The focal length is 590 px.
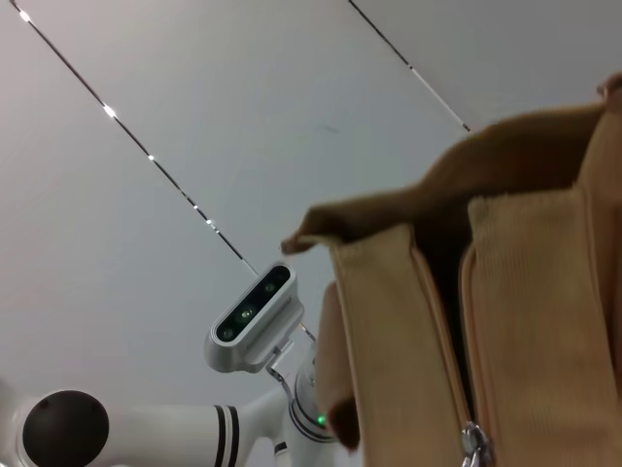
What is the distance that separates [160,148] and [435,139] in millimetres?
440

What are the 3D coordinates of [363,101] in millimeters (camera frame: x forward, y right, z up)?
(966, 76, 218)

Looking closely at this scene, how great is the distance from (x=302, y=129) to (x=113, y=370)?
45.7cm

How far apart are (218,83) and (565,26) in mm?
525

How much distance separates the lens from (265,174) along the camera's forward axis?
92.1 centimetres

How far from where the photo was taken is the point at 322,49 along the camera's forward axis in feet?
3.186

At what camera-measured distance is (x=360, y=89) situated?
96.9cm

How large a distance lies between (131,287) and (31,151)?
24.9 centimetres

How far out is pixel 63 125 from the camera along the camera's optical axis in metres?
0.885

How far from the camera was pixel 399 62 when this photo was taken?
992mm

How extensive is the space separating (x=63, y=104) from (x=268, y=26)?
0.342 metres

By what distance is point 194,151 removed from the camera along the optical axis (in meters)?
0.910

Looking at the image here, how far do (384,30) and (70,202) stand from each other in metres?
0.573

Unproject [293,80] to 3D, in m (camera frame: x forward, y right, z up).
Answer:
(0.955, -0.039, 0.250)

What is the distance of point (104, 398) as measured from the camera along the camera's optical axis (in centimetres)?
81.7

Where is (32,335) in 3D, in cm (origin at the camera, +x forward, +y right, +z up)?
(81.8, -39.3, -13.8)

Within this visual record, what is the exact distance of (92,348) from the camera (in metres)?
0.828

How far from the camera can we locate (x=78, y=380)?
2.676 ft
